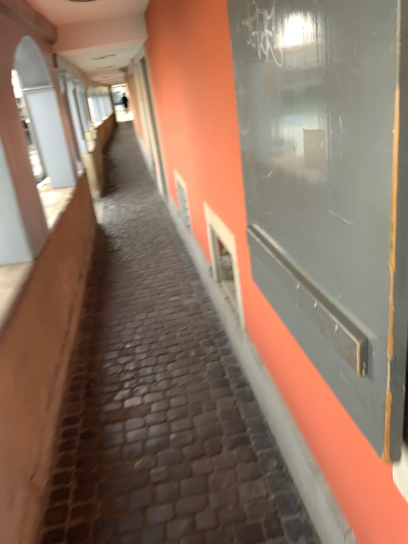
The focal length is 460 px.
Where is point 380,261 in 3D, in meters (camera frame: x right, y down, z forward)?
(0.28, -0.01, 0.71)

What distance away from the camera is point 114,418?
2281 millimetres

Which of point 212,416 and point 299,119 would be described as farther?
point 212,416

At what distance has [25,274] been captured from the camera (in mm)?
2305

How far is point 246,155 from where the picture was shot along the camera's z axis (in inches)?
59.1

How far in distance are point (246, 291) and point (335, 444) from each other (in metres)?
1.02

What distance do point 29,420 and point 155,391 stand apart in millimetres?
762

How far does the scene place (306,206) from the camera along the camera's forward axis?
0.96 metres

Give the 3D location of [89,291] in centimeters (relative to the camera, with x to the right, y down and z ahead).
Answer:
(-95, 21, 383)

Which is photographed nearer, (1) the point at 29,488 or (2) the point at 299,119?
(2) the point at 299,119

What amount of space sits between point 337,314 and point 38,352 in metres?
1.63

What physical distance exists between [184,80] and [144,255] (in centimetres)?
202

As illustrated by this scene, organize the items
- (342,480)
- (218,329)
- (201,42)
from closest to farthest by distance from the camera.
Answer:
(342,480) < (201,42) < (218,329)

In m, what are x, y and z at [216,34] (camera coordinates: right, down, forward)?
(0.06, -0.94, 1.84)

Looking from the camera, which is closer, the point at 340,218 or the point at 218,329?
the point at 340,218

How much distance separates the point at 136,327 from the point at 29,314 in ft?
3.64

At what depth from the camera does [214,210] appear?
2705 millimetres

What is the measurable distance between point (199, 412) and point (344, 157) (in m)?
1.76

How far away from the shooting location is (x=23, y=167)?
2518 millimetres

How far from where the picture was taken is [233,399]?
2.29 meters

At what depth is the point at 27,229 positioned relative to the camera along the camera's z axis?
8.51 feet

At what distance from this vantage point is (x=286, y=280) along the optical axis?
1121mm

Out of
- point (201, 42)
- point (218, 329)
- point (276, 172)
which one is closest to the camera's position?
point (276, 172)
